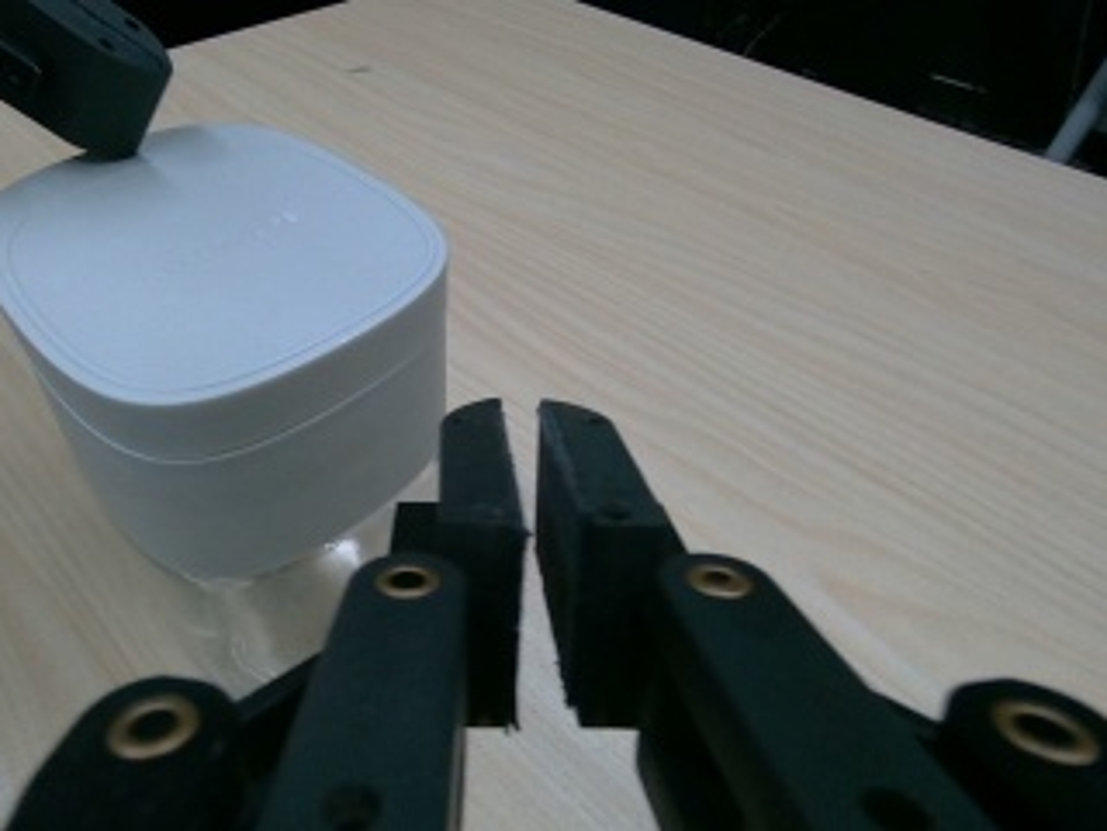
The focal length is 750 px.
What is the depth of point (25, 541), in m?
0.227
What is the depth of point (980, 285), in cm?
33.5
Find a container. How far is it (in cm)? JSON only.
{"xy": [216, 327], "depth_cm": 12.3}
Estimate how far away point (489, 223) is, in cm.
35.7
